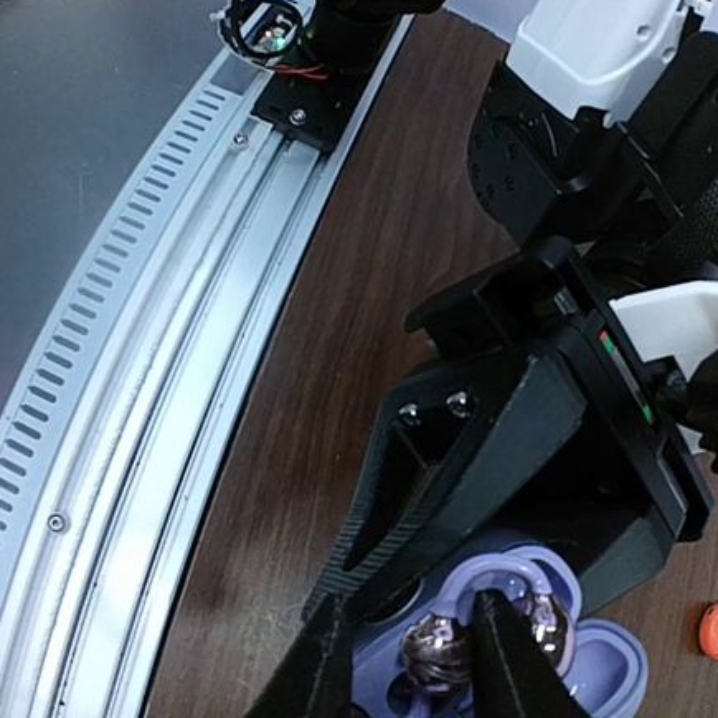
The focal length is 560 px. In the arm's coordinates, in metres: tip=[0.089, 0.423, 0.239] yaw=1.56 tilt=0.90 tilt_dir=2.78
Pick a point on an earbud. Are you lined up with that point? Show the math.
Earbud: pixel (438, 652)
Spot straight below the gripper: (404, 616)
Offset right in the picture: about 0.004 m
Offset up in the picture: about -0.007 m
Picture right, in the arm's axes = (cos(yaw), sin(yaw)) = (cos(1.56), sin(1.56)) = (0.011, 1.000)
Picture up, in the arm's axes = (-sin(yaw), cos(yaw)) = (-1.000, 0.011)
Move = offset right * picture right + offset up * picture up = 0.004 * (0.011, 1.000) + (-0.007) * (-1.000, 0.011) = (0.007, 0.004) m
New position = tip + move = (0.089, 0.423) + (0.007, 0.004) = (0.096, 0.427) m
Distance to move = sqrt(0.007^2 + 0.004^2) = 0.008 m
Lined up (within 0.02 m)? 0.008 < 0.02, so yes
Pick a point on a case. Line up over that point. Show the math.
Case: pixel (611, 669)
Spot straight below the gripper: (404, 616)
Offset right in the picture: about 0.037 m
Offset up in the picture: about -0.015 m
Picture right, in the arm's axes = (cos(yaw), sin(yaw)) = (cos(1.56), sin(1.56)) = (0.011, 1.000)
Picture up, in the arm's axes = (-sin(yaw), cos(yaw)) = (-1.000, 0.011)
Move = offset right * picture right + offset up * picture up = 0.037 * (0.011, 1.000) + (-0.015) * (-1.000, 0.011) = (0.015, 0.037) m
New position = tip + move = (0.089, 0.423) + (0.015, 0.037) = (0.104, 0.460) m
Distance to move = sqrt(0.015^2 + 0.037^2) = 0.040 m
Lined up before the move (within 0.02 m)? 0.040 >= 0.02, so no
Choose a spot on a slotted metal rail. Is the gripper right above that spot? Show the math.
Slotted metal rail: pixel (116, 339)
Spot straight below the gripper: (404, 616)
Offset right in the picture: about -0.090 m
Offset up in the picture: about 0.123 m
Picture right, in the arm's axes = (cos(yaw), sin(yaw)) = (cos(1.56), sin(1.56)) = (0.011, 1.000)
Picture up, in the arm's axes = (-sin(yaw), cos(yaw)) = (-1.000, 0.011)
Move = offset right * picture right + offset up * picture up = -0.090 * (0.011, 1.000) + 0.123 * (-1.000, 0.011) = (-0.124, -0.089) m
New position = tip + move = (0.089, 0.423) + (-0.124, -0.089) = (-0.035, 0.334) m
Distance to move = sqrt((-0.124)^2 + (-0.089)^2) = 0.153 m
Lined up (within 0.02 m)? 0.153 >= 0.02, so no
